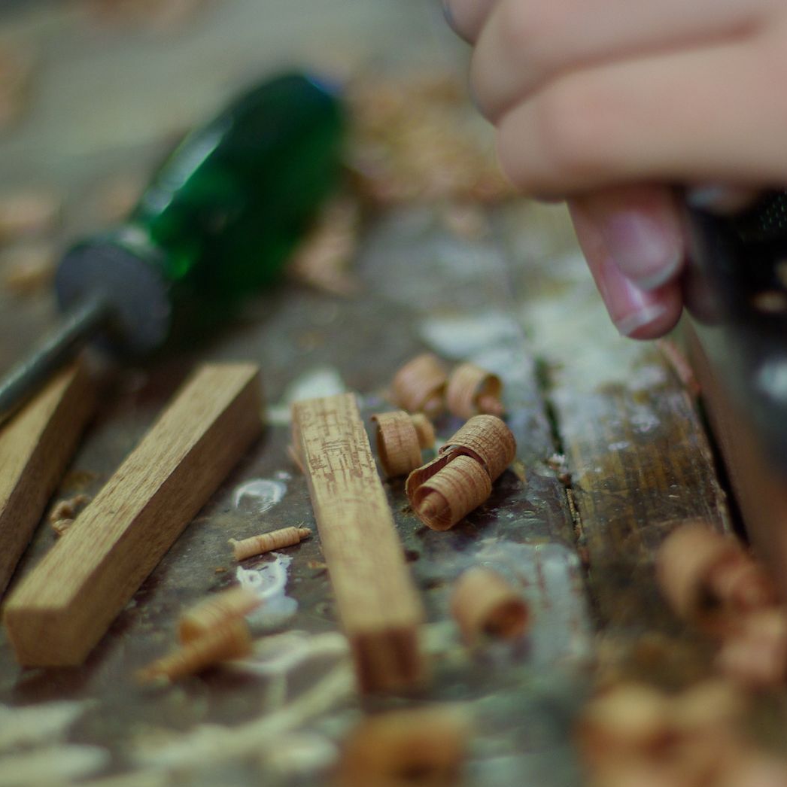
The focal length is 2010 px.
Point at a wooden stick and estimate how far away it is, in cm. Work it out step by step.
Pixel: (136, 516)
Opposite edges: (20, 663), (254, 366)
Span in pixels = √((254 − 20)² + (663 − 366)²) = 378 px
Actual span ≈ 7.0 cm
Distance = focal length × actual span ÷ span in pixels = 2010 × 7.0 ÷ 378 = 37.2 cm
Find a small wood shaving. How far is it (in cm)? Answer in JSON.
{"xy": [402, 767], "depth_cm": 31.5}
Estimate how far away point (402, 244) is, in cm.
50.4
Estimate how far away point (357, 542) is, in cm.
35.0
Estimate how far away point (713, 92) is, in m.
0.34
